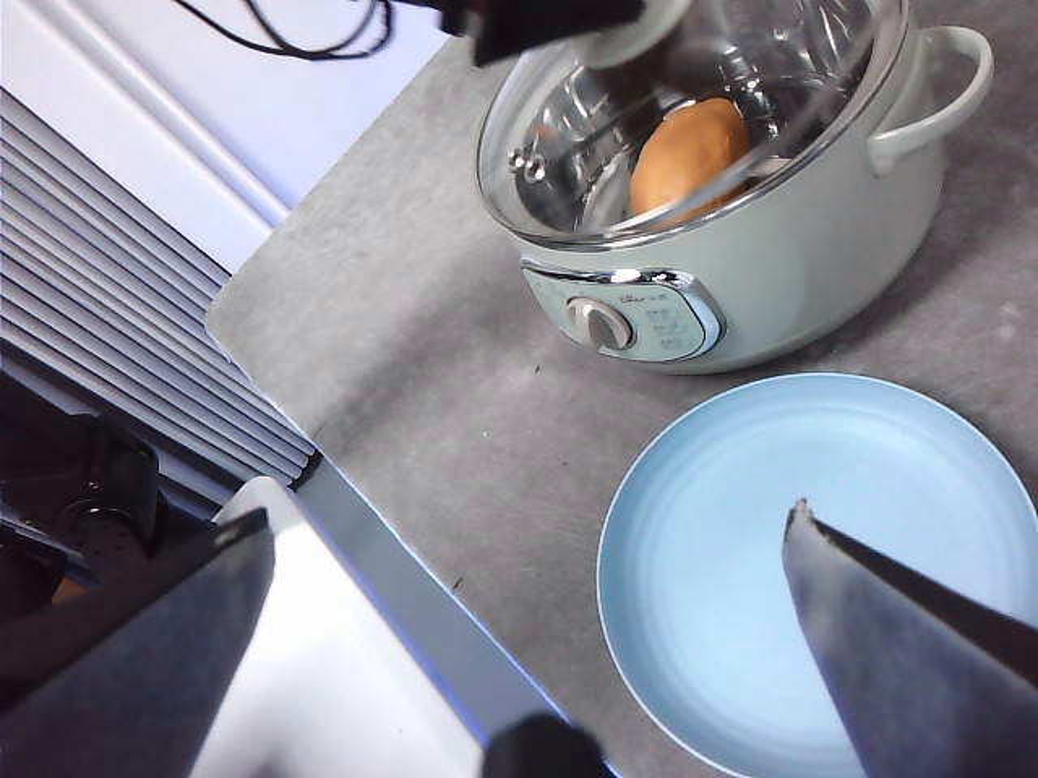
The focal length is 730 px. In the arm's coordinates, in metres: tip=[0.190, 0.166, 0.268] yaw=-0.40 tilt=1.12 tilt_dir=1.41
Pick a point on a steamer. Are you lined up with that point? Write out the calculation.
Steamer: pixel (764, 292)
Where the gripper would land if it went straight down: below the picture
Error right in the picture ≈ 0.049 m
Error up in the picture ≈ 0.205 m
Picture right, in the arm's axes = (cos(yaw), sin(yaw)) = (cos(-0.40), sin(-0.40)) = (0.921, -0.389)
Picture up, in the arm's axes = (-sin(yaw), cos(yaw)) = (0.389, 0.921)
Move = error right · picture right + error up · picture up = 0.049 · (0.921, -0.389) + 0.205 · (0.389, 0.921) = (0.125, 0.170) m
Target = tip + move = (0.190, 0.166) + (0.125, 0.170) = (0.315, 0.336) m
Length of the move = √(0.125² + 0.170²) = 0.211 m
Lined up (within 0.02 m)? 0.211 ≥ 0.02, so no
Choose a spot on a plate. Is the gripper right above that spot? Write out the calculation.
Plate: pixel (714, 551)
Where the gripper would land if it went straight down: below the picture
Error right in the picture ≈ -0.012 m
Error up in the picture ≈ 0.115 m
Picture right, in the arm's axes = (cos(yaw), sin(yaw)) = (cos(-0.40), sin(-0.40)) = (0.921, -0.389)
Picture up, in the arm's axes = (-sin(yaw), cos(yaw)) = (0.389, 0.921)
Move = error right · picture right + error up · picture up = -0.012 · (0.921, -0.389) + 0.115 · (0.389, 0.921) = (0.034, 0.111) m
Target = tip + move = (0.190, 0.166) + (0.034, 0.111) = (0.224, 0.277) m
Length of the move = √(0.034² + 0.111²) = 0.116 m
Lined up (within 0.02 m)? 0.116 ≥ 0.02, so no
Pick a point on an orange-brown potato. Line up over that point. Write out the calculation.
Orange-brown potato: pixel (688, 154)
Where the gripper would land if it went straight down: below the picture
Error right in the picture ≈ 0.030 m
Error up in the picture ≈ 0.293 m
Picture right, in the arm's axes = (cos(yaw), sin(yaw)) = (cos(-0.40), sin(-0.40)) = (0.921, -0.389)
Picture up, in the arm's axes = (-sin(yaw), cos(yaw)) = (0.389, 0.921)
Move = error right · picture right + error up · picture up = 0.030 · (0.921, -0.389) + 0.293 · (0.389, 0.921) = (0.142, 0.258) m
Target = tip + move = (0.190, 0.166) + (0.142, 0.258) = (0.332, 0.424) m
Length of the move = √(0.142² + 0.258²) = 0.294 m
Lined up before moving (within 0.02 m)? 0.294 ≥ 0.02, so no
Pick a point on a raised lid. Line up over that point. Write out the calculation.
Raised lid: pixel (649, 96)
Where the gripper would land if it went straight down: below the picture
Error right in the picture ≈ 0.015 m
Error up in the picture ≈ 0.375 m
Picture right, in the arm's axes = (cos(yaw), sin(yaw)) = (cos(-0.40), sin(-0.40)) = (0.921, -0.389)
Picture up, in the arm's axes = (-sin(yaw), cos(yaw)) = (0.389, 0.921)
Move = error right · picture right + error up · picture up = 0.015 · (0.921, -0.389) + 0.375 · (0.389, 0.921) = (0.160, 0.340) m
Target = tip + move = (0.190, 0.166) + (0.160, 0.340) = (0.350, 0.506) m
Length of the move = √(0.160² + 0.340²) = 0.376 m
Lined up before moving (within 0.02 m)? 0.376 ≥ 0.02, so no
